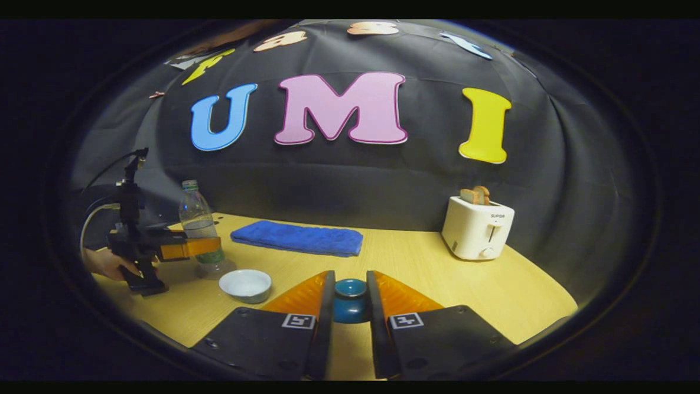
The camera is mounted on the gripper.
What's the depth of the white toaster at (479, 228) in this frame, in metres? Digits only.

0.343

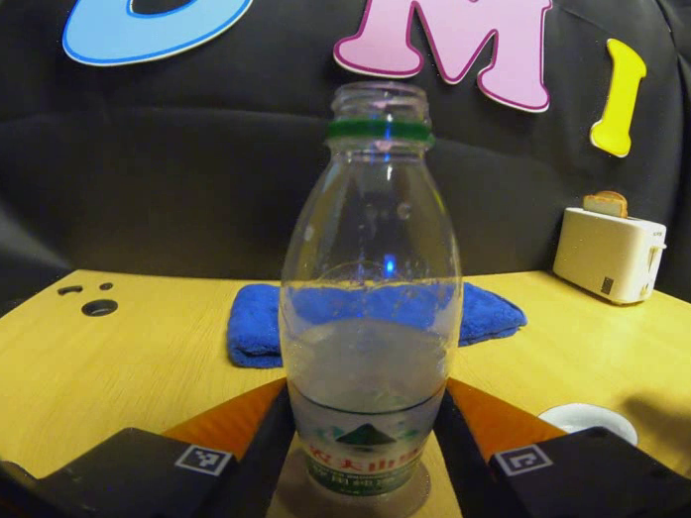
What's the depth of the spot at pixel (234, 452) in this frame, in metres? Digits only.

0.085

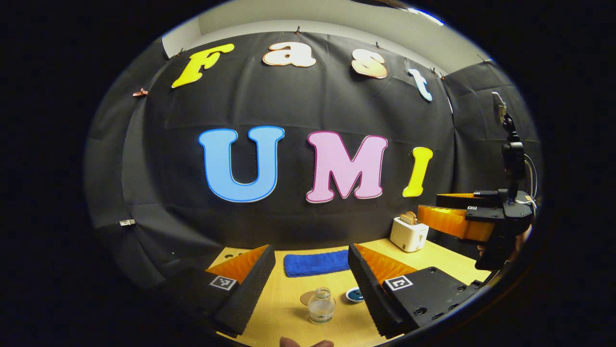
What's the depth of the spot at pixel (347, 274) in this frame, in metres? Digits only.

0.477

